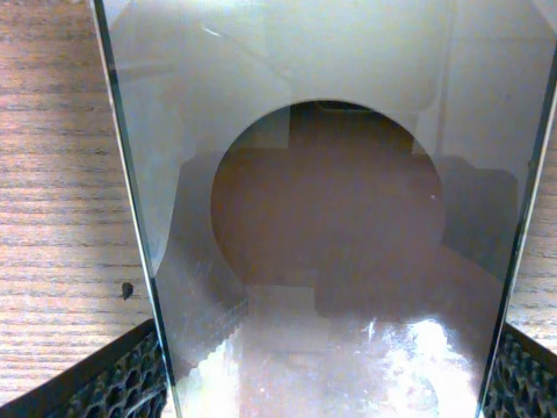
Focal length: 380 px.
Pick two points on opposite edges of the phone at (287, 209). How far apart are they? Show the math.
Physical span ≈ 8.5 cm
Endpoints: (132, 209), (530, 209)
Span in the image = 530 − 132 = 398 px
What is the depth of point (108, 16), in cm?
6.6
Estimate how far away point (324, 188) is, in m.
0.077
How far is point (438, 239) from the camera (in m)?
0.080
